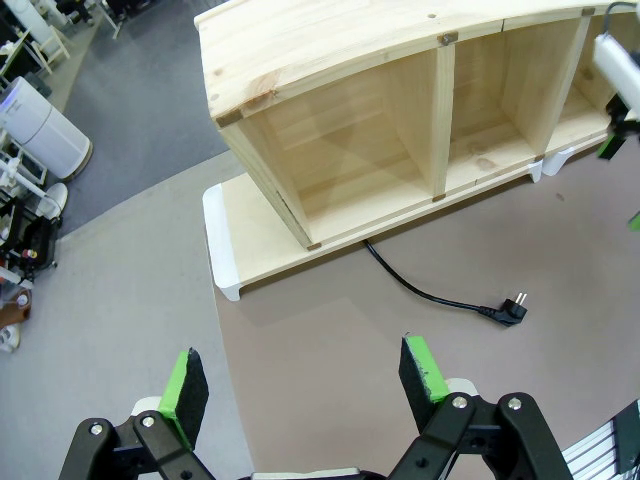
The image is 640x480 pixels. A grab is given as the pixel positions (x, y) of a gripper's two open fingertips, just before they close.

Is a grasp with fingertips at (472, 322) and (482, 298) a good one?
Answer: Yes

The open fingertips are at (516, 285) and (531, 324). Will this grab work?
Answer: No

